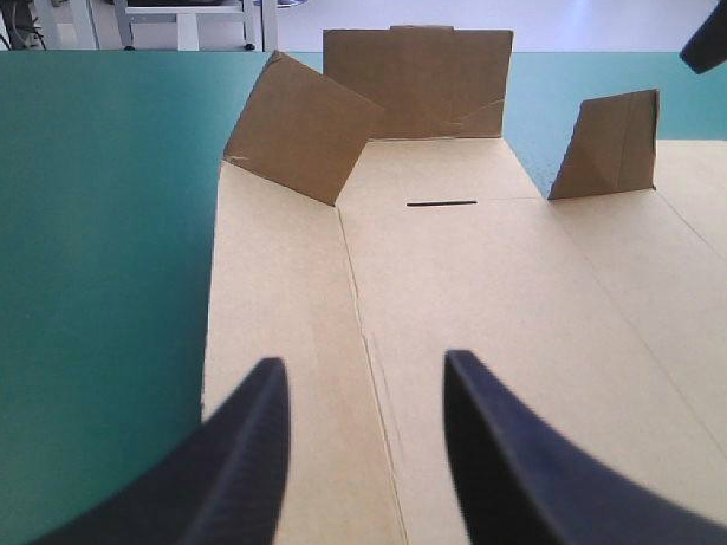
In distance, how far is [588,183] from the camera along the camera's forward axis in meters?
0.504

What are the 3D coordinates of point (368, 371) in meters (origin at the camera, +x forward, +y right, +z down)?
(0.349, 0.003, 0.059)

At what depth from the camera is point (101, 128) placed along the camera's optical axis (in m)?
0.552

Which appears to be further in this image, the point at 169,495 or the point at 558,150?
the point at 558,150

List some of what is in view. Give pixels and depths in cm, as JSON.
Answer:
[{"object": "box", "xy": [484, 296], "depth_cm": 40.6}]

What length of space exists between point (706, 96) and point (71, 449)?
749mm

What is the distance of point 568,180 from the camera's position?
49.6 centimetres

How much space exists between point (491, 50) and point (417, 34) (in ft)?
0.237

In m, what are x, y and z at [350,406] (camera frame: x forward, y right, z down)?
(0.330, -0.007, 0.074)

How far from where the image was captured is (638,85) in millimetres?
714

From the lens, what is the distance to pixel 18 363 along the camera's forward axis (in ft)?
1.111

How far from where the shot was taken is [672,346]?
38.1cm

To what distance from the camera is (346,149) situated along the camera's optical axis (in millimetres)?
441

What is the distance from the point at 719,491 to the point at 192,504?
0.321 meters

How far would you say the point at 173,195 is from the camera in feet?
1.558

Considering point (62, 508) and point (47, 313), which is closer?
point (62, 508)

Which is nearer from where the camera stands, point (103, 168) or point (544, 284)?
point (544, 284)

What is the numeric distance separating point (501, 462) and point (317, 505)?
0.221m
